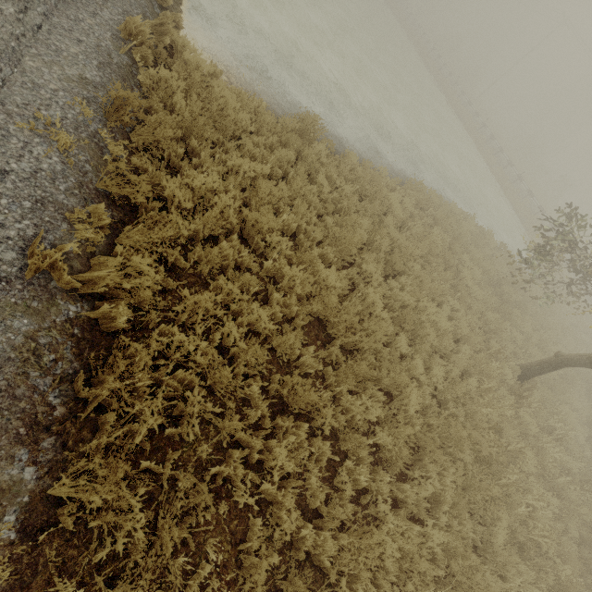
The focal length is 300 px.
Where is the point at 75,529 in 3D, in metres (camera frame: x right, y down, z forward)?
(-1.94, 2.06, 2.61)

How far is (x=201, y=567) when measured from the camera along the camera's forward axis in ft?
9.78

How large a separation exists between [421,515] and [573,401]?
949 centimetres

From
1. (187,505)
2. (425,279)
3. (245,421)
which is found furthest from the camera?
(425,279)

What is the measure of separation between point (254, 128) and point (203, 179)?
3034mm

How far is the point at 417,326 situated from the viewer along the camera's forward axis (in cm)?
715

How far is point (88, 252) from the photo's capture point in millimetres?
3465

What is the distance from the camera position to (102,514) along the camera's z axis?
2477 mm

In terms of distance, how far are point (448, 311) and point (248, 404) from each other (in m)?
6.40

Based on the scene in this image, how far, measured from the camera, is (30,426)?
2.53 meters

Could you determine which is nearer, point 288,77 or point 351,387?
point 351,387

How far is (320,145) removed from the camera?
7617mm

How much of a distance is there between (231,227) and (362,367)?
3194 millimetres

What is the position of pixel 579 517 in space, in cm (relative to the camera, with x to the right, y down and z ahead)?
(649, 507, 678)

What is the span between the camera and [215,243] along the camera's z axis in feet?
16.4

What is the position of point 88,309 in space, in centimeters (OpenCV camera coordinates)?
(-232, 15, 330)

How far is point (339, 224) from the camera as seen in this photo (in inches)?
277

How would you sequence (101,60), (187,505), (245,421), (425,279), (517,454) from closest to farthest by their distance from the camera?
(187,505) < (245,421) < (101,60) < (517,454) < (425,279)

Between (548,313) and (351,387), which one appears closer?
(351,387)

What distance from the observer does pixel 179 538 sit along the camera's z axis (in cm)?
293

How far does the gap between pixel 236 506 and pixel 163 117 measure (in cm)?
600

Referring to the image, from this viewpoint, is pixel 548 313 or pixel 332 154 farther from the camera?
pixel 548 313
